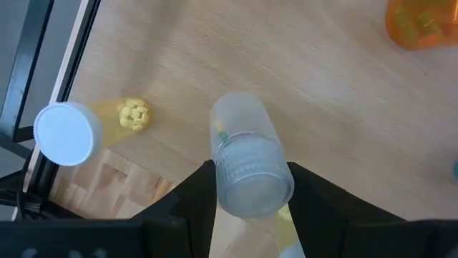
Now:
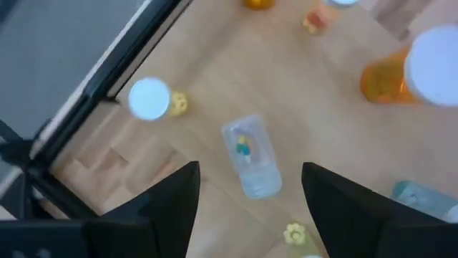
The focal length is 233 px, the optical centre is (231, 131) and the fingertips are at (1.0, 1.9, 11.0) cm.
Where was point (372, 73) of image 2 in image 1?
[403, 6]
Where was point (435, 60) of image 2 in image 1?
out of view
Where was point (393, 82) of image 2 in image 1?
[440, 10]
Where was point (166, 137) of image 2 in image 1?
[137, 159]
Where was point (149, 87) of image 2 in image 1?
[58, 116]
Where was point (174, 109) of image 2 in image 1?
[132, 122]
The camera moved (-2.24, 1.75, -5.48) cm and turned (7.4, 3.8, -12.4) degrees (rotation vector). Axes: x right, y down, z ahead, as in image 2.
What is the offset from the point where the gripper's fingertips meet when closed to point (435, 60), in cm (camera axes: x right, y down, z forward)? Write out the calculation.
In image 1: out of view, so can't triangulate
Depth ~ 12.8 cm
Right of the camera ~ 11.4 cm
Down from the camera ~ -3.9 cm
From the fingertips = (right, down, depth) - fingertips = (11.4, -3.9, 12.8) - (1.0, 1.9, 11.0) = (10.4, -5.8, 1.8) cm
Between the fingers? no
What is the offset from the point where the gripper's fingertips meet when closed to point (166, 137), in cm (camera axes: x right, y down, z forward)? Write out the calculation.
In image 1: (137, 159)
Lens distortion: small
Corrected for the turn = (137, 159) rotated by (-7.4, -3.8, 12.4) degrees = (109, 167)
Parallax in x = 109 - 166 = -57 px
Pixels from centre = 109 - 231 = -122 px
Depth = (focal length * move right - pixels from centre * move ahead) / parallax = (233 * (-2.24) - (-122) * (-5.48)) / (-57) = (-521.92 - 668.56) / (-57) = -1190.48 / (-57) = 20.9 cm
Right of the camera = (x - centre x) * depth / focal length = (166 - 231) * 20.9 / 233 = -5.8 cm
Down from the camera = (y - centre y) * depth / focal length = (137 - 131) * 20.9 / 233 = 0.5 cm
From the fingertips = (right, down, depth) - fingertips = (-5.8, 0.5, 20.9) - (1.0, 1.9, 11.0) = (-6.8, -1.4, 9.9) cm
Between the fingers? no
